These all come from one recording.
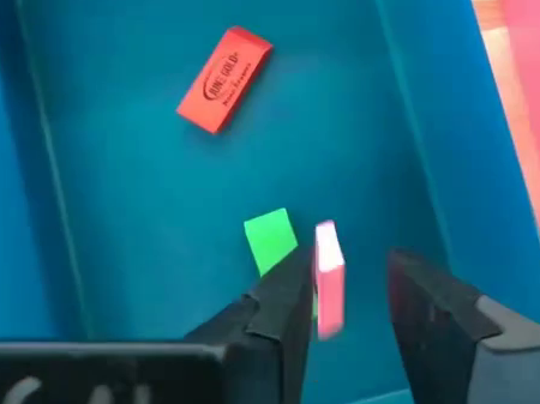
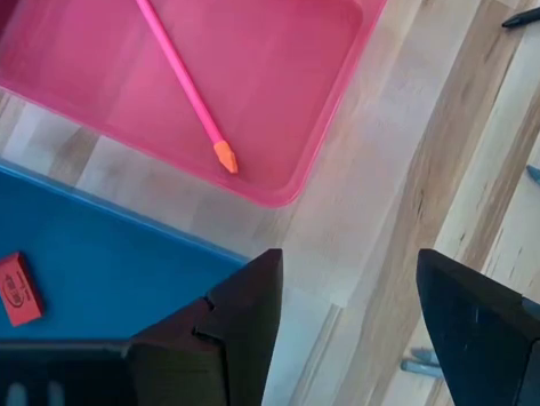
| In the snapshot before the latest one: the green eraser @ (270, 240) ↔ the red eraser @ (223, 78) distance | 2.9 inches |
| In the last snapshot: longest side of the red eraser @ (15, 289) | 2.0 inches |
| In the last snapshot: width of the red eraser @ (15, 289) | 1.0 inches |
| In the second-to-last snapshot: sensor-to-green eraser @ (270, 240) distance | 6.8 inches |
